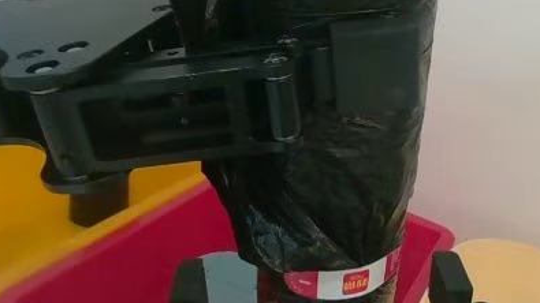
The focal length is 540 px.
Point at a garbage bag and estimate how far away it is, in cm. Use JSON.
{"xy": [317, 205], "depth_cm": 12.4}
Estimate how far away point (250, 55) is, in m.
0.103
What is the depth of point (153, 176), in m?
0.489
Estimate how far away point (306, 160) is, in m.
0.118
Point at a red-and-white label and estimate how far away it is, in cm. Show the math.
Position in the image: (321, 285)
Opposite edges: (293, 290), (397, 270)
Size in the image = sqrt((397 - 293)^2 + (290 - 270)^2) = 106 px
Actual size ≈ 2.9 cm
Depth = focal length * actual size / size in the image = 540 * 2.9 / 106 = 14.8 cm
